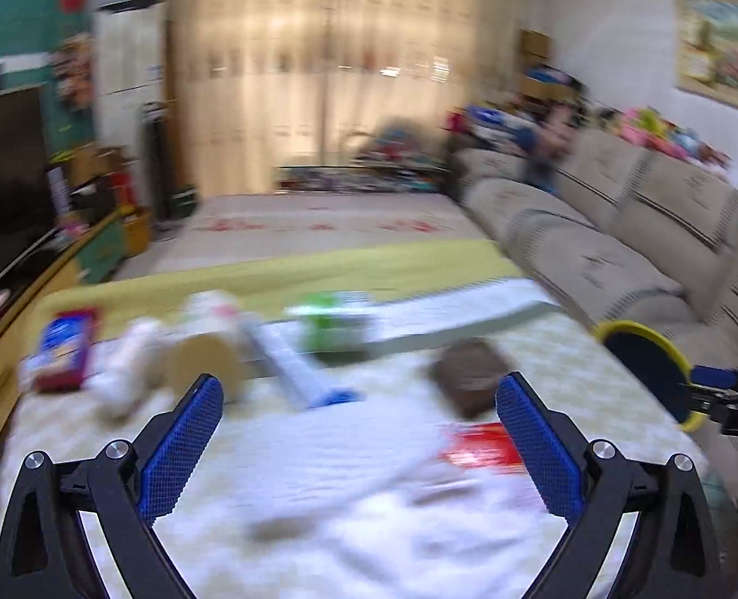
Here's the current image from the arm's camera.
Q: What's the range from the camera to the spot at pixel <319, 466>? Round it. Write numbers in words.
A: twenty centimetres
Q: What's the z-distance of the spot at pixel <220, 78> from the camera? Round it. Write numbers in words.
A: two hundred centimetres
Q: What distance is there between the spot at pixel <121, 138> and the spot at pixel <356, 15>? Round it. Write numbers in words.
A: one hundred ninety-five centimetres
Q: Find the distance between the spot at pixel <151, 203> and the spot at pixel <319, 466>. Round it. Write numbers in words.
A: two hundred thirty-nine centimetres
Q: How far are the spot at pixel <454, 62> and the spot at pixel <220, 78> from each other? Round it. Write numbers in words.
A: one hundred eighty-seven centimetres
